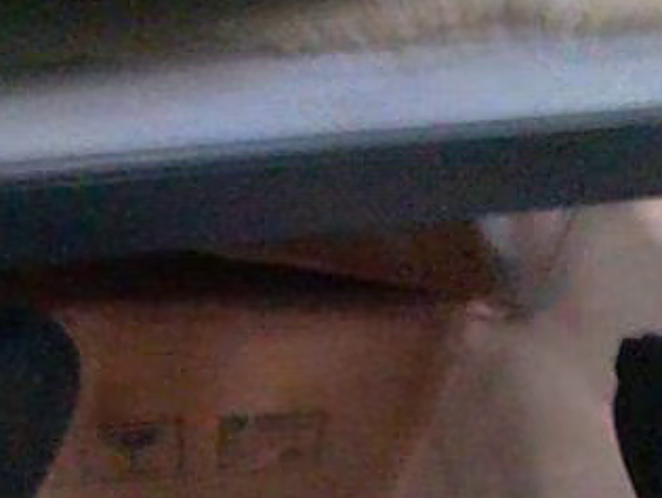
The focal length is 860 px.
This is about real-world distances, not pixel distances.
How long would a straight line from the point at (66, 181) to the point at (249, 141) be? 2.3 centimeters
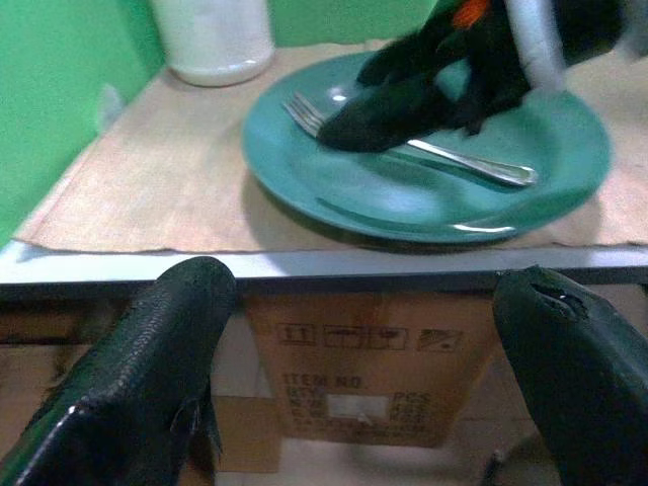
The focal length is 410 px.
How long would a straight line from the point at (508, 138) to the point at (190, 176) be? 22.8 centimeters
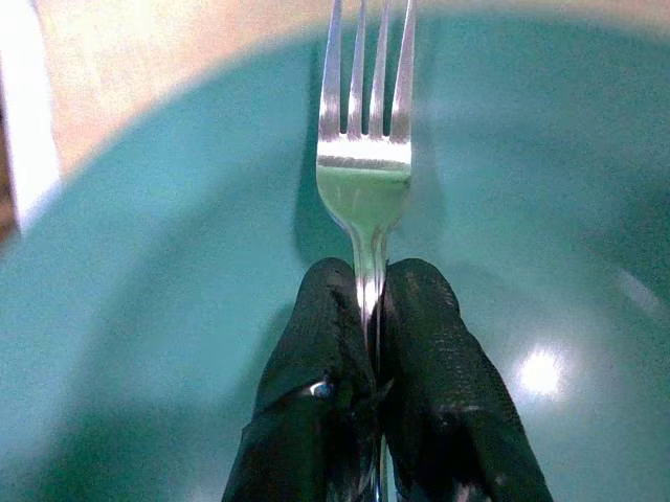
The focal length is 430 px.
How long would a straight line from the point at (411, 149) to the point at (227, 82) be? 5.0 centimeters
